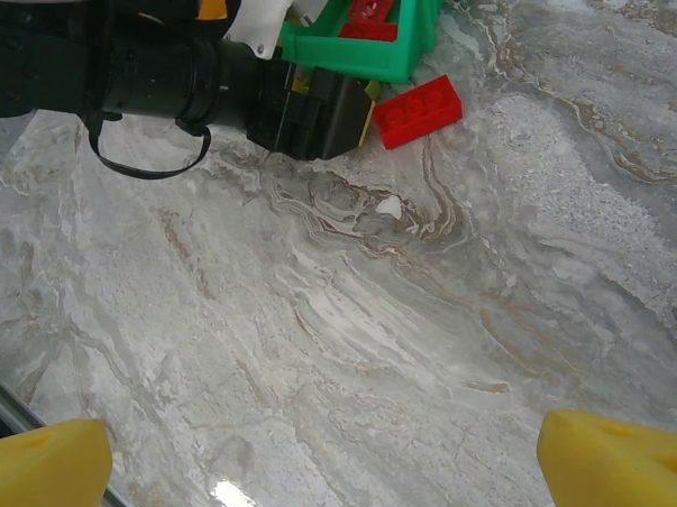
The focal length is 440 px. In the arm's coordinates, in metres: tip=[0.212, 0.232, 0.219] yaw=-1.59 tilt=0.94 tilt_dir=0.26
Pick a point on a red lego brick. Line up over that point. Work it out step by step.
Red lego brick: pixel (421, 111)
Going straight down, the gripper lands at: (444, 459)
Gap right in the image ≈ 0.019 m, ignoring height (the point only appears left of the landing spot because of the viewpoint)
Gap up in the image ≈ 0.246 m
Image right, in the arm's axes = (cos(yaw), sin(yaw)) = (cos(-1.59), sin(-1.59)) = (-0.019, -1.000)
Image up, in the arm's axes = (-sin(yaw), cos(yaw)) = (1.000, -0.019)
Move = gap right · image right + gap up · image up = 0.019 · (-0.019, -1.000) + 0.246 · (1.000, -0.019) = (0.246, -0.024) m
Target = tip + move = (0.212, 0.232) + (0.246, -0.024) = (0.458, 0.208) m
Length of the move = √(0.246² + (-0.024)²) = 0.247 m
Already lined up (within 0.02 m)? 0.247 ≥ 0.02, so no
